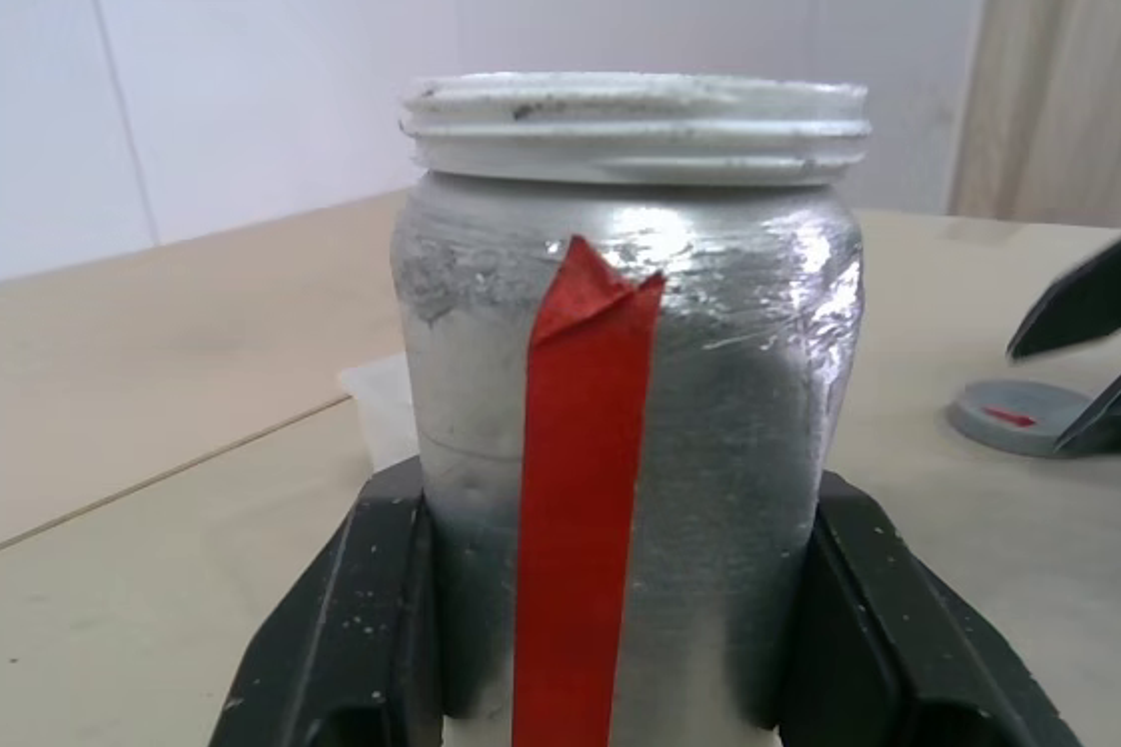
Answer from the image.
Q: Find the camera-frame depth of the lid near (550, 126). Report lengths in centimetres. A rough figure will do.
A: Looks like 6cm.
